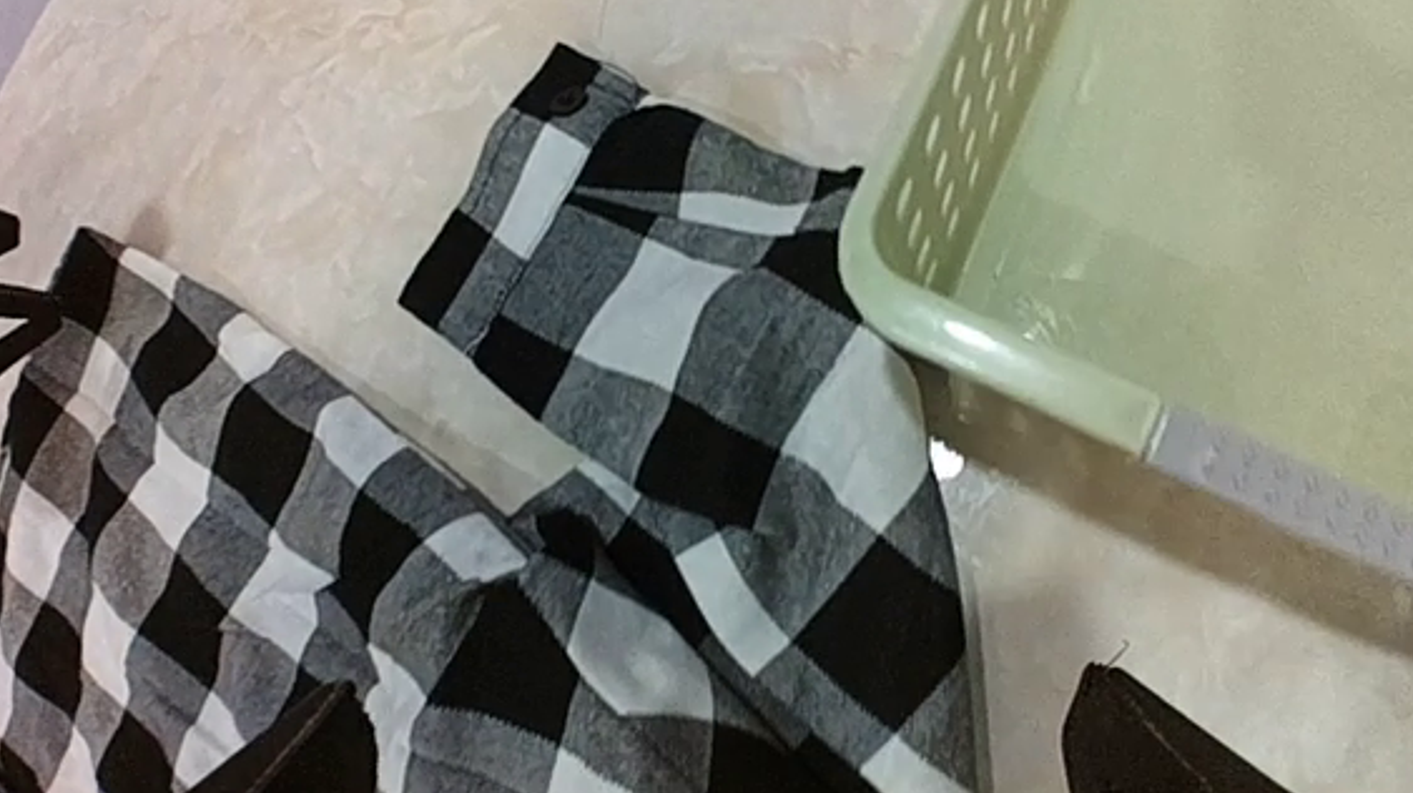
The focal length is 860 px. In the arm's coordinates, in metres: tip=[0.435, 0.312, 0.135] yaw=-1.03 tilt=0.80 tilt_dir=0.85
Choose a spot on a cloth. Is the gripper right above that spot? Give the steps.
Cloth: pixel (633, 262)
Where the gripper would land: (859, 649)
Error right in the image ≈ -0.059 m
Error up in the image ≈ 0.109 m
Image right, in the arm's axes = (cos(yaw), sin(yaw)) = (cos(-1.03), sin(-1.03)) = (0.515, -0.857)
Image up, in the arm's axes = (-sin(yaw), cos(yaw)) = (0.857, 0.515)
Move = error right * image right + error up * image up = -0.059 * (0.515, -0.857) + 0.109 * (0.857, 0.515) = (0.063, 0.107) m
Target = tip + move = (0.435, 0.312) + (0.063, 0.107) = (0.498, 0.419) m
Length of the move = sqrt(0.063^2 + 0.107^2) = 0.124 m
Lined up (within 0.02 m)? 0.124 >= 0.02, so no
